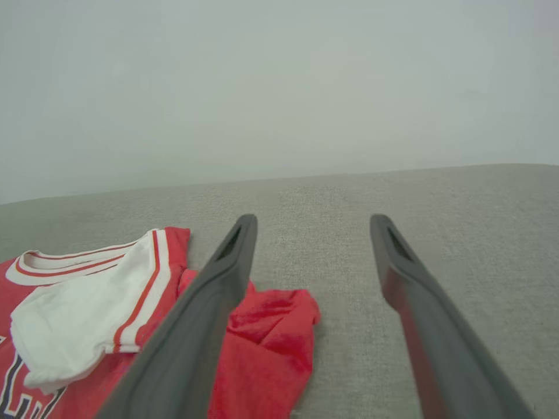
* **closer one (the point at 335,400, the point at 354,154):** The point at 335,400
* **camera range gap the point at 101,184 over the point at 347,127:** 17.1 cm
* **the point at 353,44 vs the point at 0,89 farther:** The point at 0,89
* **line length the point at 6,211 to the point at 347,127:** 61.1 cm
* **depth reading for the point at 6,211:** 50.9 cm
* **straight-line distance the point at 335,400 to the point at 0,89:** 85.9 cm
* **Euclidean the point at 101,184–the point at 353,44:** 63.3 cm
